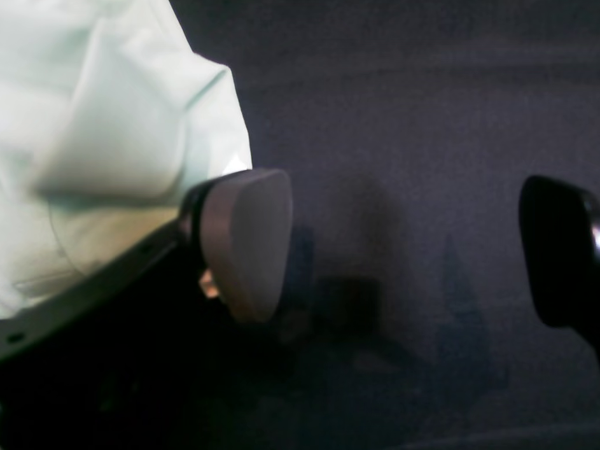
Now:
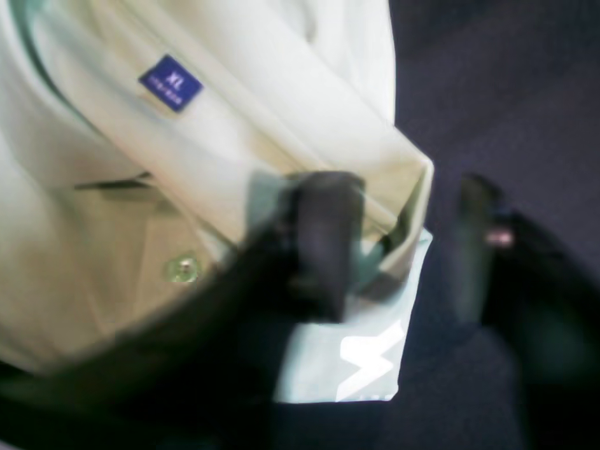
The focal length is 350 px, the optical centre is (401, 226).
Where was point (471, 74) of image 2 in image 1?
out of view
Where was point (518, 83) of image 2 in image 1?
out of view
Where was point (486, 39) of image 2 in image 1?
out of view
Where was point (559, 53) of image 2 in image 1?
out of view
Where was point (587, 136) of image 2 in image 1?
out of view
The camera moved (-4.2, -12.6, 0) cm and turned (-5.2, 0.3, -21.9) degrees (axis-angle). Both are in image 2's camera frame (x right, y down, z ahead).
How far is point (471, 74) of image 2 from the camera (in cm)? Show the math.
In image 1: out of view, so can't triangulate
Depth by eye ≈ 16.2 cm
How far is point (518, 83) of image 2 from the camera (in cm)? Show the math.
In image 1: out of view, so can't triangulate
Depth by eye ≈ 16.5 cm
